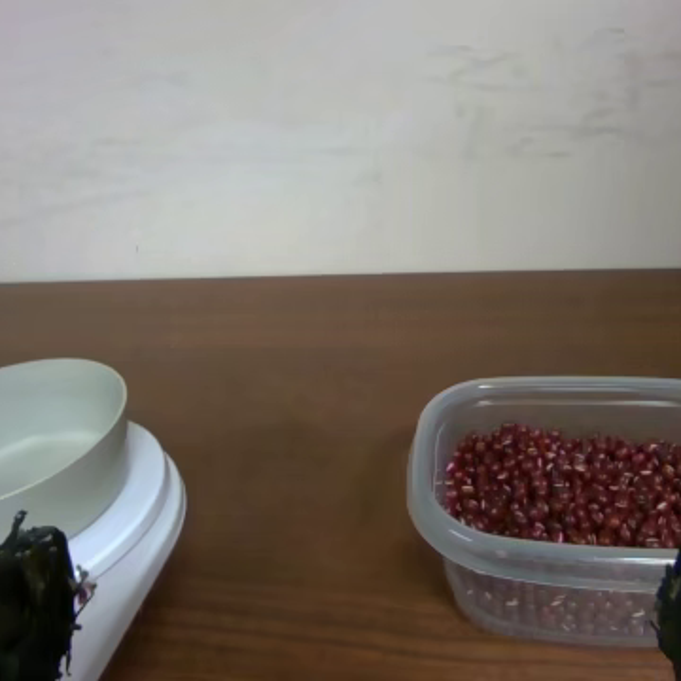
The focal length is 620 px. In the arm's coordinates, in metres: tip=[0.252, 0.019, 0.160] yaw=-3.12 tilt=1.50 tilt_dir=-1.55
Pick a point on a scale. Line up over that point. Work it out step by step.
Scale: pixel (123, 545)
Going straight down, the gripper lands: below the image
Offset right in the image ≈ -0.131 m
Offset up in the image ≈ 0.139 m
Image right, in the arm's axes = (cos(yaw), sin(yaw)) = (cos(-3.12), sin(-3.12)) = (-1.000, -0.022)
Image up, in the arm's axes = (-sin(yaw), cos(yaw)) = (0.022, -1.000)
Move = offset right × image right + offset up × image up = -0.131 × (-1.000, -0.022) + 0.139 × (0.022, -1.000) = (0.134, -0.136) m
Goal = tip + move = (0.252, 0.019) + (0.134, -0.136) = (0.386, -0.117) m
Length of the move = √(0.134² + (-0.136)²) = 0.191 m
Lined up before moving (within 0.02 m)? 0.191 ≥ 0.02, so no
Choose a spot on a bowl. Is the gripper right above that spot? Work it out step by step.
Bowl: pixel (6, 445)
Going straight down, the gripper lands: below the image
Offset right in the image ≈ -0.217 m
Offset up in the image ≈ 0.201 m
Image right, in the arm's axes = (cos(yaw), sin(yaw)) = (cos(-3.12), sin(-3.12)) = (-1.000, -0.022)
Image up, in the arm's axes = (-sin(yaw), cos(yaw)) = (0.022, -1.000)
Move = offset right × image right + offset up × image up = -0.217 × (-1.000, -0.022) + 0.201 × (0.022, -1.000) = (0.221, -0.196) m
Goal = tip + move = (0.252, 0.019) + (0.221, -0.196) = (0.473, -0.177) m
Length of the move = √(0.221² + (-0.196)²) = 0.295 m
Lined up (within 0.02 m)? 0.295 ≥ 0.02, so no
